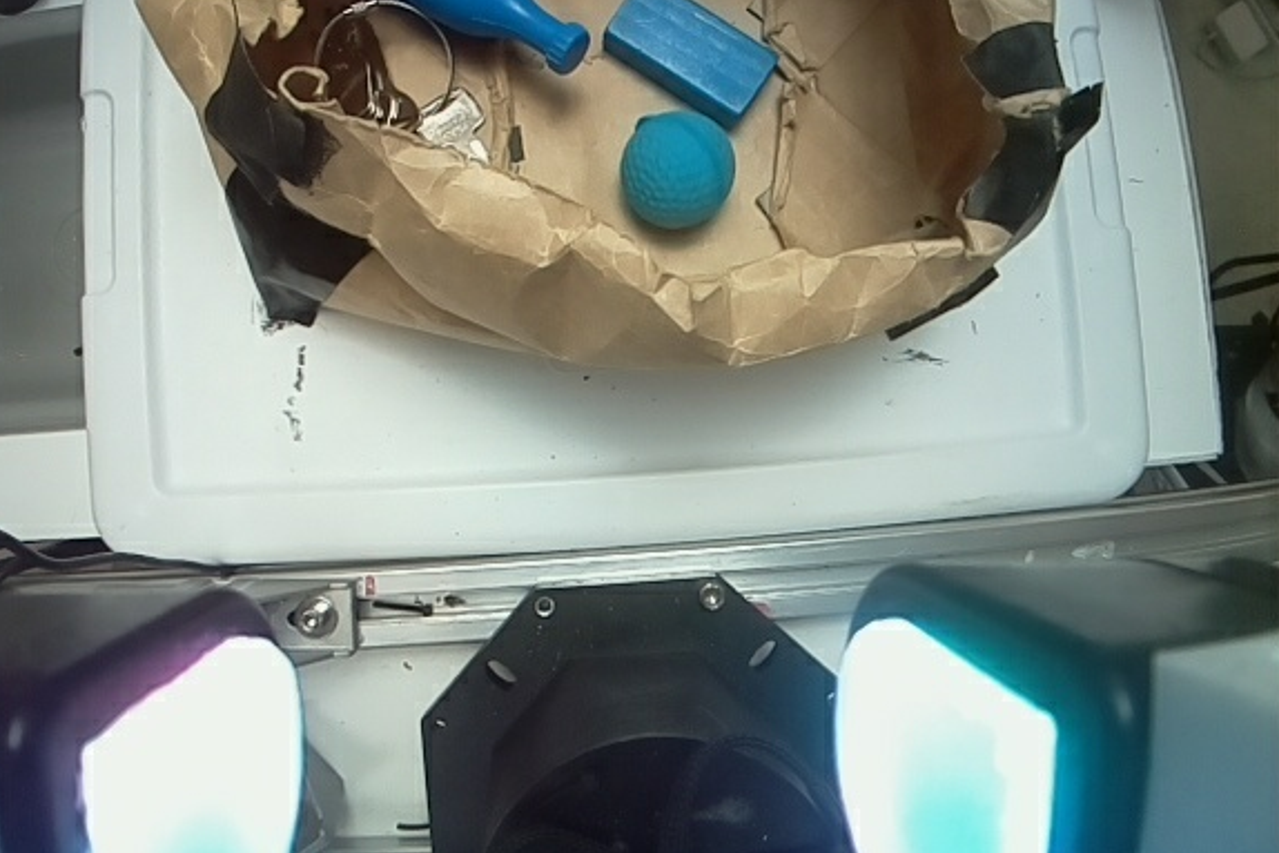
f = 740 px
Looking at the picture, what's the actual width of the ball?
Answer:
I'd put it at 1.5 inches.
